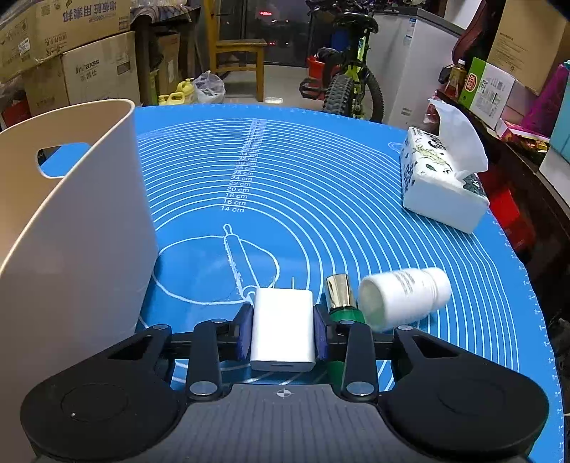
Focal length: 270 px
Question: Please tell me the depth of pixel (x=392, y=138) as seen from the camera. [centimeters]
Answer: Depth: 37.9 centimeters.

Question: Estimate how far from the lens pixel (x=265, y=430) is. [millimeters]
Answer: Around 45 millimeters.

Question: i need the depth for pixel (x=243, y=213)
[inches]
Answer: 9.1 inches, roughly.

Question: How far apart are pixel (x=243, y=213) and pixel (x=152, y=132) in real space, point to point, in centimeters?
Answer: It comes to 23.3 centimeters.

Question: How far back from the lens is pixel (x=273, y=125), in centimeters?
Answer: Approximately 35.4 centimeters.

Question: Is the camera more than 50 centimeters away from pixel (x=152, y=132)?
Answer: Nope.

